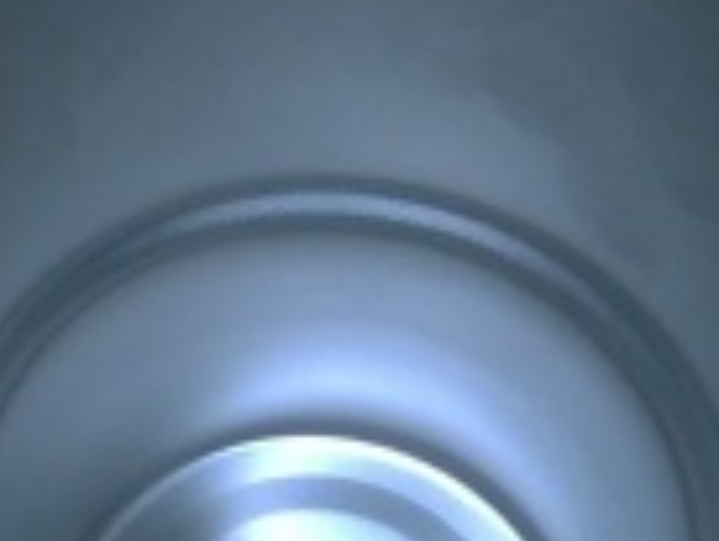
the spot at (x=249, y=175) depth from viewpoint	10.6 cm.
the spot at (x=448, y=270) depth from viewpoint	11.2 cm.
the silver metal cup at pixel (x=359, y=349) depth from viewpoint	11.9 cm.
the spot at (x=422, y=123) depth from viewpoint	10.3 cm.
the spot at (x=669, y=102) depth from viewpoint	9.3 cm.
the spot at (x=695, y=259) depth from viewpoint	9.6 cm.
